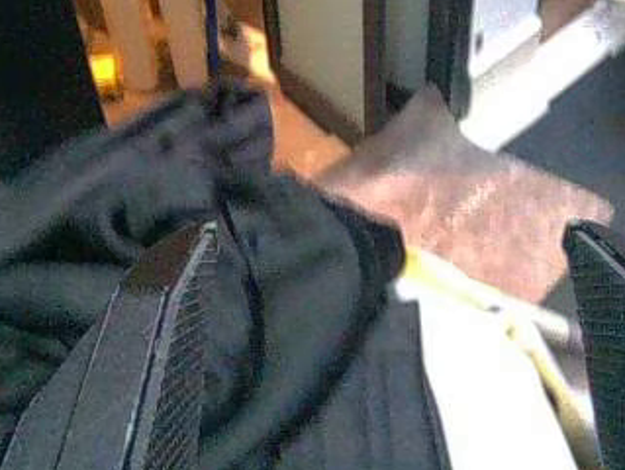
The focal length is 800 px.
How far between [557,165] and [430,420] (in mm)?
882

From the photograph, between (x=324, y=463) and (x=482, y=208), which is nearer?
(x=324, y=463)

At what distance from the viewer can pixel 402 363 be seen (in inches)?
9.14

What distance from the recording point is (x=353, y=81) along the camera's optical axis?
3.393 feet

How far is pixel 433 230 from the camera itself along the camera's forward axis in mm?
981

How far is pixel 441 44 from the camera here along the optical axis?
1.053 metres

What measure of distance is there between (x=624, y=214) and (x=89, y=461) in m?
0.981

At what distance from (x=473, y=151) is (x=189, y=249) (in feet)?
3.274

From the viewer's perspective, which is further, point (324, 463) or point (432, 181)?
point (432, 181)

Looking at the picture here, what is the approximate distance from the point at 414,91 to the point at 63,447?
3.467 ft

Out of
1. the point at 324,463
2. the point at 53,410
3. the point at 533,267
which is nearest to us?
the point at 53,410

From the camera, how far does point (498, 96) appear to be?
1.133 meters

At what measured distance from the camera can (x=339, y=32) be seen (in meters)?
1.014

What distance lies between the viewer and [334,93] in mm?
1078

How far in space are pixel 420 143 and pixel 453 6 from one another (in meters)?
0.190

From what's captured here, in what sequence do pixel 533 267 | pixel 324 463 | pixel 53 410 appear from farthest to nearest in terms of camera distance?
pixel 533 267
pixel 324 463
pixel 53 410

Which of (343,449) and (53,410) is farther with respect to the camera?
(343,449)

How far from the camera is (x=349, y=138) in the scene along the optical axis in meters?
1.094

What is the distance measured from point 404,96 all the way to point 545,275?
1.056 feet

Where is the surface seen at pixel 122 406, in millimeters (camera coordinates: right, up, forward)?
(-18, -16, 78)

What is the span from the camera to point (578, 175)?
1.023m

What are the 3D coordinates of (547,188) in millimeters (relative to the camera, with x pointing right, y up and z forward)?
(300, 60, 1012)

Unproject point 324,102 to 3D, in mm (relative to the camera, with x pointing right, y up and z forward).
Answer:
(17, 187, 1108)
